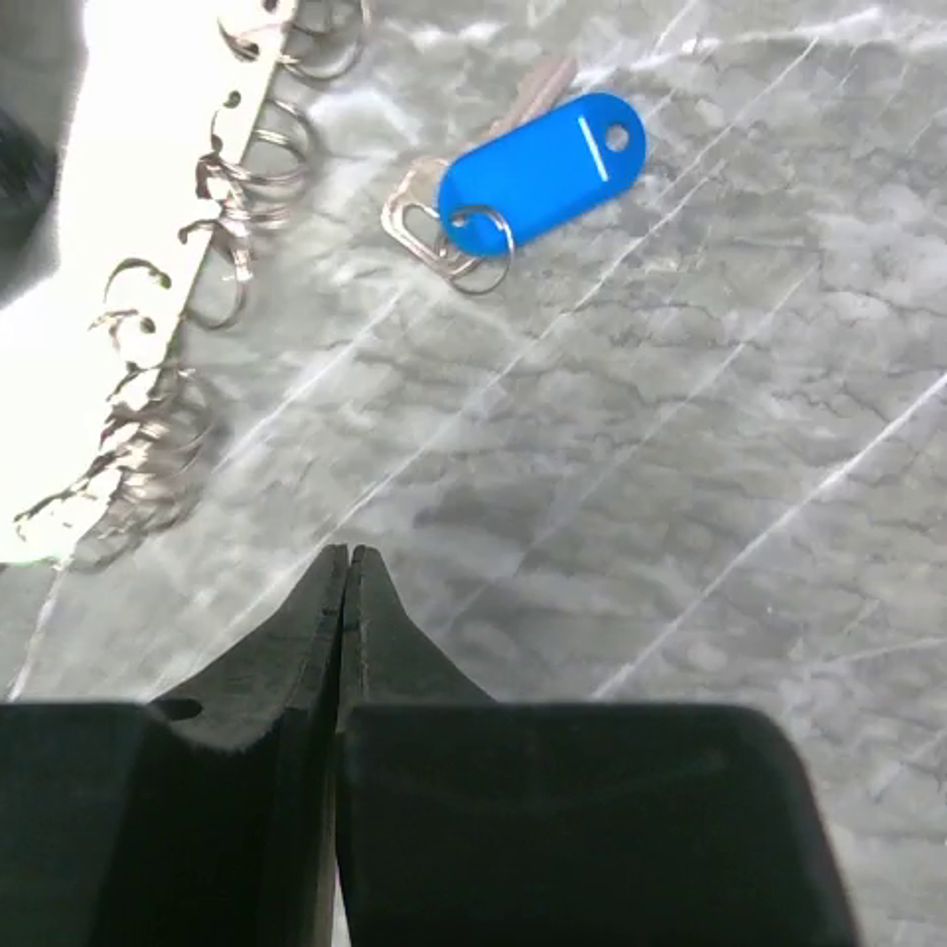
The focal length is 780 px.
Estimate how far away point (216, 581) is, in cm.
18.1
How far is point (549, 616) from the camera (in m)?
0.187
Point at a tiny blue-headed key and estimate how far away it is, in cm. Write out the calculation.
Location: (573, 158)
Edges: (443, 224), (642, 124)
Span in the image = √((642 − 443)² + (224 − 124)²) = 223 px
True span ≈ 4.8 cm
Depth = focal length × true span ÷ span in the image = 780 × 4.8 ÷ 223 = 16.8 cm
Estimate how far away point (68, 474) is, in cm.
17.5
